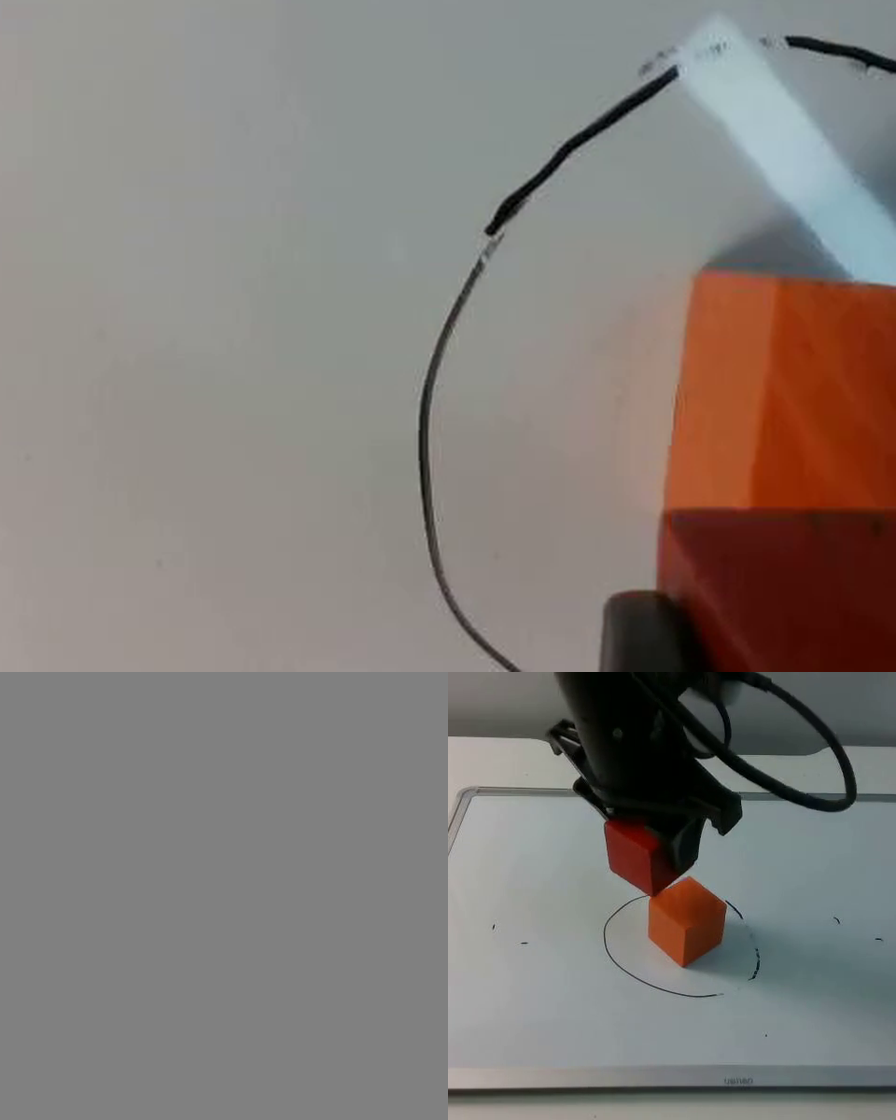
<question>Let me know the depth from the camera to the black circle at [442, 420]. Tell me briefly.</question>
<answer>About 0.220 m from the camera.</answer>
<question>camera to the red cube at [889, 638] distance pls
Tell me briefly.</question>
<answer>Close to 0.094 m.</answer>
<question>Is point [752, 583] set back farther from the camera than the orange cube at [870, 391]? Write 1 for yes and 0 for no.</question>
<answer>0</answer>
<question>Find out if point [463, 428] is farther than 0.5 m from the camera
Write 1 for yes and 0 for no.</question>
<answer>0</answer>
